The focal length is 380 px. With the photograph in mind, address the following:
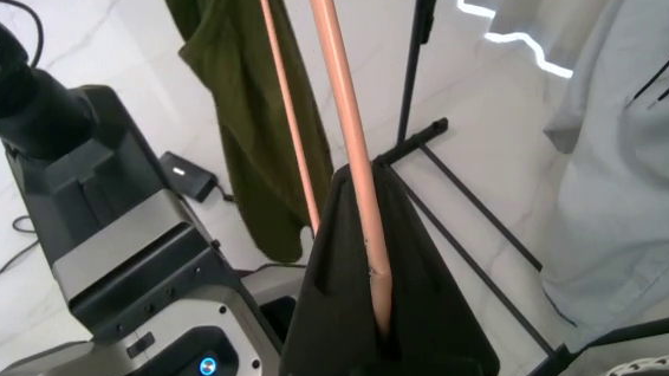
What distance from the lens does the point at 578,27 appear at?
4.148 feet

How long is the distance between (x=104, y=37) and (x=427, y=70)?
4.400ft

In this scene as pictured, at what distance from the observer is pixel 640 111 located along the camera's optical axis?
19.37 inches

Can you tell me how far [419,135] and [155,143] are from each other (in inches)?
35.69

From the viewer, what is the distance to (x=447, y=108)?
136.5cm

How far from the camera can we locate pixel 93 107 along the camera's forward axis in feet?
1.541

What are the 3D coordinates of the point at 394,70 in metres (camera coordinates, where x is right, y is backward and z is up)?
(0.229, -1.457, 0.450)

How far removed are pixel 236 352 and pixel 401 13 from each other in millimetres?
1572

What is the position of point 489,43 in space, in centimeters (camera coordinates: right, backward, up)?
(61.1, -149.2, 56.9)

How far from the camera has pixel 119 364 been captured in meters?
0.352

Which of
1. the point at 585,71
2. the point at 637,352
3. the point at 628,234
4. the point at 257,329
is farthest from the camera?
the point at 637,352

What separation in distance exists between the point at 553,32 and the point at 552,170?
1.719 feet

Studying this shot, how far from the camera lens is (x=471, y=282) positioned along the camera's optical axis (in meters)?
1.072

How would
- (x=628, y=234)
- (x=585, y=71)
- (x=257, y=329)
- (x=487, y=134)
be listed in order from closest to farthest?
(x=257, y=329)
(x=628, y=234)
(x=585, y=71)
(x=487, y=134)

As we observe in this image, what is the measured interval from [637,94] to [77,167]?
719mm

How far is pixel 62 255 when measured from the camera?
0.402m

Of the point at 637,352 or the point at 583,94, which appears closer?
the point at 583,94

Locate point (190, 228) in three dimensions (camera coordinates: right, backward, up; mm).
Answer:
(-154, -408, -44)

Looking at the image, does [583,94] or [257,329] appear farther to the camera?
[583,94]

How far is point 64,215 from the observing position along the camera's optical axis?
1.384 ft

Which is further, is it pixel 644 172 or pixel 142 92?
pixel 142 92

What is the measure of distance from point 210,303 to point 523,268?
971mm

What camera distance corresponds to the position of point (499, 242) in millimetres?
1121
